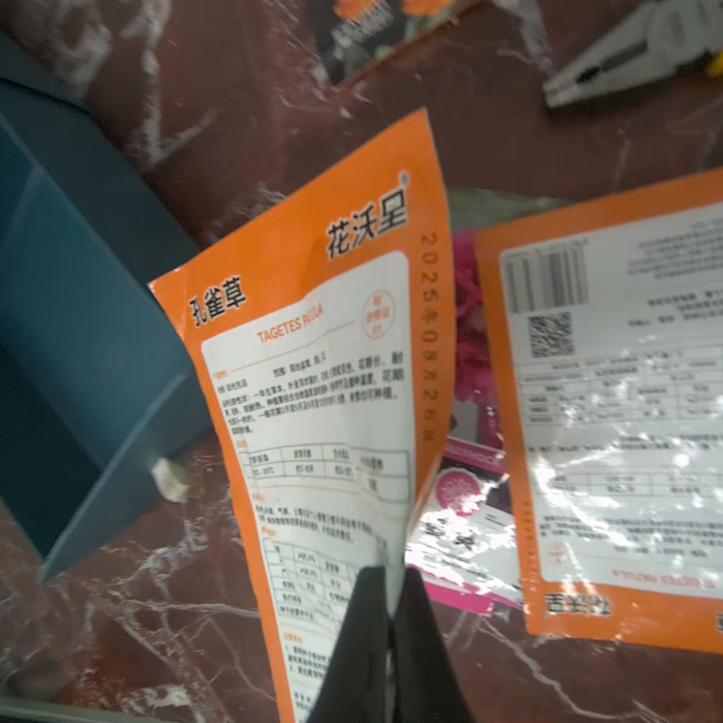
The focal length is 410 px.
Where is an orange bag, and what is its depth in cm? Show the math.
Pixel: (658, 297)
Edges: (653, 186), (670, 647)
Span in the image = sqrt((670 - 653)**2 + (647 - 186)**2) = 461 px
Physical span ~ 17.7 cm
Depth = focal length * physical span / span in the image = 410 * 17.7 / 461 = 15.7 cm
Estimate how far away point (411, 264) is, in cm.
8.3
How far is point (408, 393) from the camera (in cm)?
8.8
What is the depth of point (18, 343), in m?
0.302
